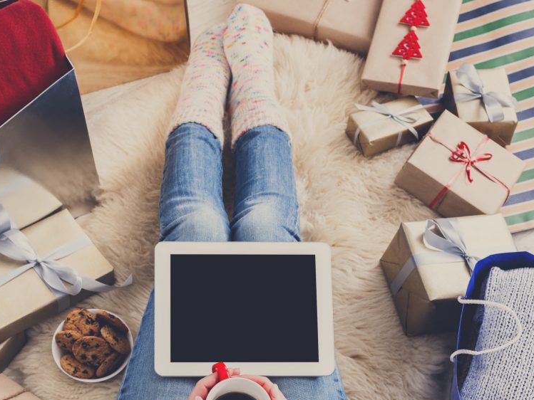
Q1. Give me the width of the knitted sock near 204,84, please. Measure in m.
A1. about 0.082 meters

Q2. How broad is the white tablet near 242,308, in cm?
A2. about 24.6 centimeters

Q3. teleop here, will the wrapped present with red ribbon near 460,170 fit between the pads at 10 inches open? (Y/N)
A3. Y

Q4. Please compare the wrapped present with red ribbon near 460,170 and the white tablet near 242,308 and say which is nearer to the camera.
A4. the white tablet

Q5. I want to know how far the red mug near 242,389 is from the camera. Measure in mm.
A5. about 889 millimeters

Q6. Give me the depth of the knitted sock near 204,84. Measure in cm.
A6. about 134.5 centimeters

